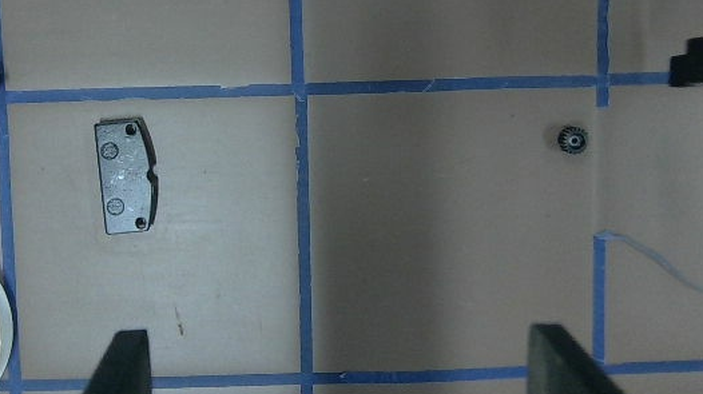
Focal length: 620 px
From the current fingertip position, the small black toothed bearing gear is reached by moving 212 millimetres to the right, 3 millimetres up and 336 millimetres forward.
